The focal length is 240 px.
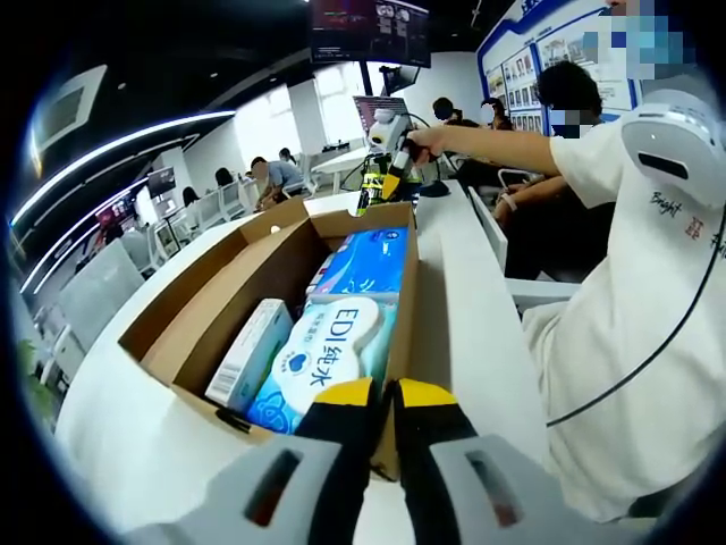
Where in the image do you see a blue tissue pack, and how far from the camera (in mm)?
[370,262], 258 mm

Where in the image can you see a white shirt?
(635, 318)

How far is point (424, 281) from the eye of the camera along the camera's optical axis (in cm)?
31.7

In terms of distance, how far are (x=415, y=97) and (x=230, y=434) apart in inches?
175.02

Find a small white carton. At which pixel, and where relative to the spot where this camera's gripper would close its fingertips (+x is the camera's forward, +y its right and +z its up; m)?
(248,352), offset (0.042, -0.104, -0.012)

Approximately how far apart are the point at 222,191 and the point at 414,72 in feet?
9.476

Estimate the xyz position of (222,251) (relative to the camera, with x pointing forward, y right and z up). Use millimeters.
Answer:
(336, -263, 41)

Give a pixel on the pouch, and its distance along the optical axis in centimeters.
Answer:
[364,198], 43.3 centimeters

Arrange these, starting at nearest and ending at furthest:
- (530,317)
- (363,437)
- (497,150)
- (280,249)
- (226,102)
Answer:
(363,437) < (280,249) < (530,317) < (497,150) < (226,102)

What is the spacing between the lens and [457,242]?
38.5 centimetres

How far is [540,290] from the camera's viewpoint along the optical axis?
1.226 feet

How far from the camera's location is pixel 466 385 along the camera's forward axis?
18.3 centimetres

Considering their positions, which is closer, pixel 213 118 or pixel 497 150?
pixel 497 150

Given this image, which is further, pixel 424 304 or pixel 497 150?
pixel 497 150

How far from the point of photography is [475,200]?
0.612 metres

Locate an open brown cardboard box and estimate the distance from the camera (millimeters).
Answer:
(226, 308), 181 millimeters

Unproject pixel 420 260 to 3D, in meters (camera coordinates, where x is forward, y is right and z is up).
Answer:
(0.360, 0.062, 0.024)

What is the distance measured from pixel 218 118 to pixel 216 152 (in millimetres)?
897

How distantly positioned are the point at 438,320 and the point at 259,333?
7.20 inches

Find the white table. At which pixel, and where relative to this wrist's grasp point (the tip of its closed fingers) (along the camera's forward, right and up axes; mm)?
(464, 308), offset (136, 100, 13)

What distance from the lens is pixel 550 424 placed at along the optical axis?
0.146 meters

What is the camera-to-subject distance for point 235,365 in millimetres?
155

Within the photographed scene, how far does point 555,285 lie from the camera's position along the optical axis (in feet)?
1.235
